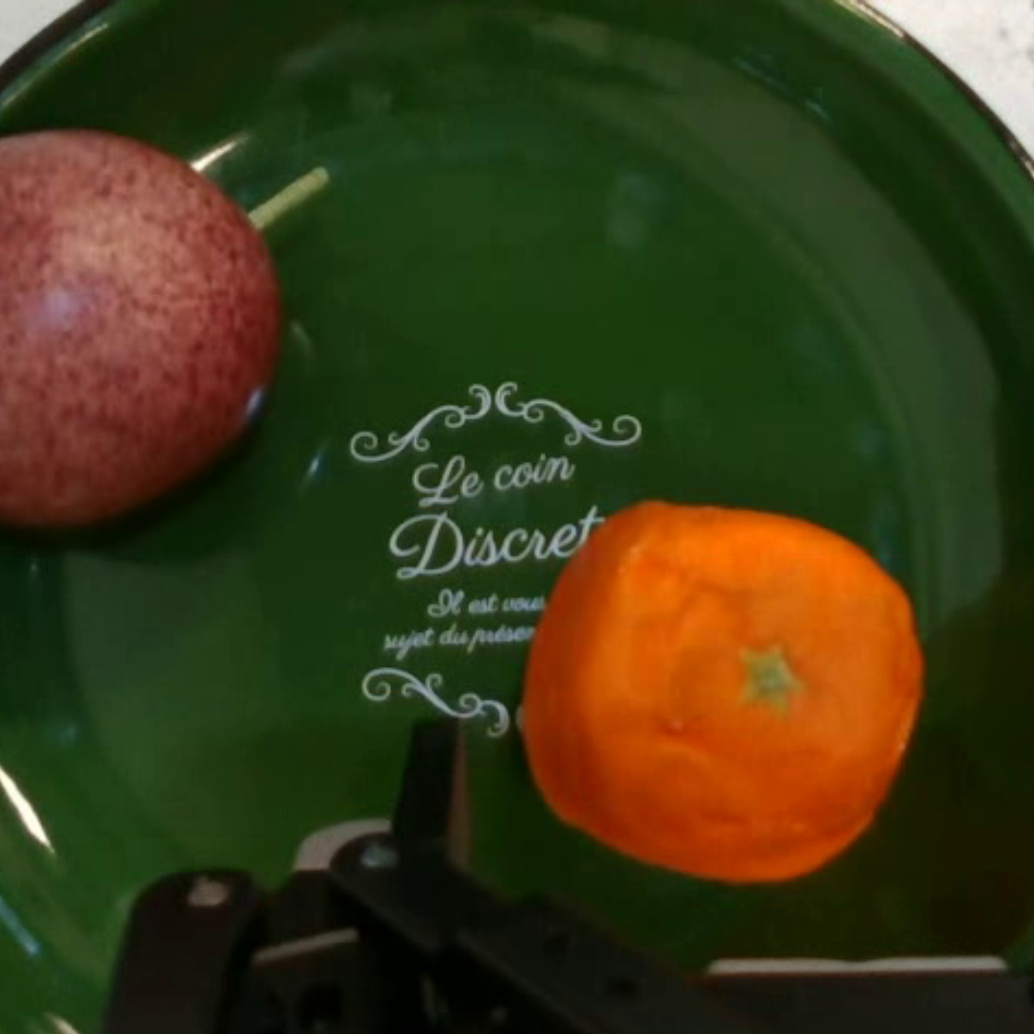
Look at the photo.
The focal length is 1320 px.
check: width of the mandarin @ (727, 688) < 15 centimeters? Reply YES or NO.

YES.

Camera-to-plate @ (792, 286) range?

25 centimeters.

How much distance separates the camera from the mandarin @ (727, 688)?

19 centimeters.

